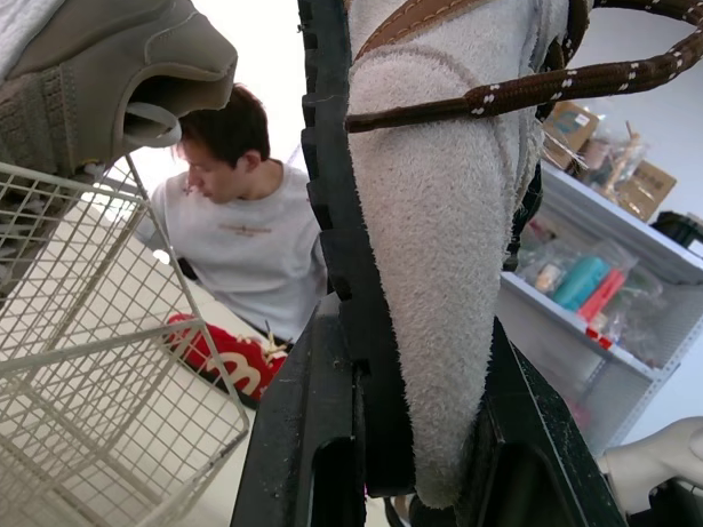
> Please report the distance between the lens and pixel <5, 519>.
249 mm
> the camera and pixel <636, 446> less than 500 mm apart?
Yes
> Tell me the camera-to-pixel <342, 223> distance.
76 mm
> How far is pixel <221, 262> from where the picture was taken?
944 mm
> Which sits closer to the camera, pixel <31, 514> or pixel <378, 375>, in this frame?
Pixel <378, 375>
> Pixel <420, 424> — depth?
62 mm
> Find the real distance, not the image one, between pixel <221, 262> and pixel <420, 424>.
927 mm
